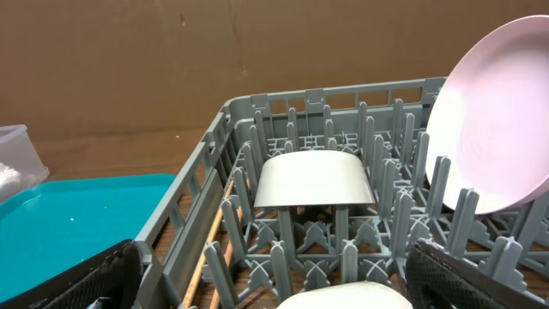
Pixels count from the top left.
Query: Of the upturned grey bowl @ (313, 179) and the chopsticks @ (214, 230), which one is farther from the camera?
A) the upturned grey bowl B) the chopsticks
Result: B
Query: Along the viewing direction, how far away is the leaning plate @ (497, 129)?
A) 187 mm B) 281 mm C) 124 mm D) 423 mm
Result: B
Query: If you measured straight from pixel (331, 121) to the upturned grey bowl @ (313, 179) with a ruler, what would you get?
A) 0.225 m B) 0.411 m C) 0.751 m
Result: A
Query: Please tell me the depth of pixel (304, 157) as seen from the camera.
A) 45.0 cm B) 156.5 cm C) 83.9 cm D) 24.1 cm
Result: D
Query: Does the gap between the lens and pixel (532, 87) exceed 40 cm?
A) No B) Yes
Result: A
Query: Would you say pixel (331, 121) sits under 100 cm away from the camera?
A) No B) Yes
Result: B
